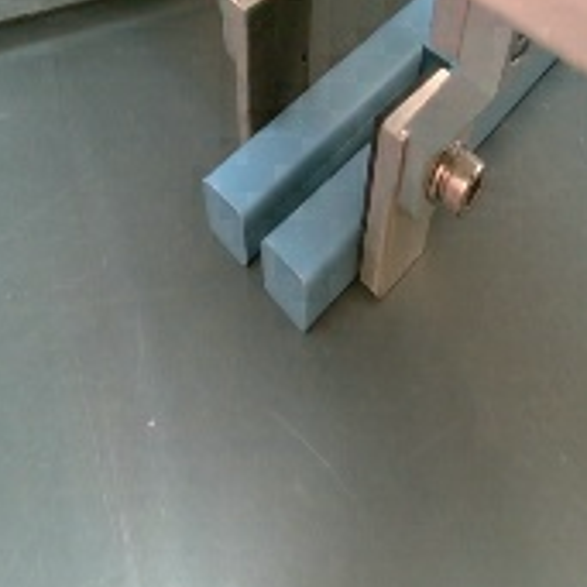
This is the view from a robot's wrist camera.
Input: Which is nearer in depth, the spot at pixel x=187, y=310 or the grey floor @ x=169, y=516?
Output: The grey floor @ x=169, y=516
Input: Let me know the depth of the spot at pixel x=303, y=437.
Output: Around 12.1cm
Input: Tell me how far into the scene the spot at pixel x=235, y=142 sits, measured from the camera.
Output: Around 16.8cm
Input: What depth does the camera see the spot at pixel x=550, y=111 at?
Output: Around 17.3cm
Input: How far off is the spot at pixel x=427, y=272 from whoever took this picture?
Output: Around 14.3cm
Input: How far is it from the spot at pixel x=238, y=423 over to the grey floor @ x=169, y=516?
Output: Around 2.1cm
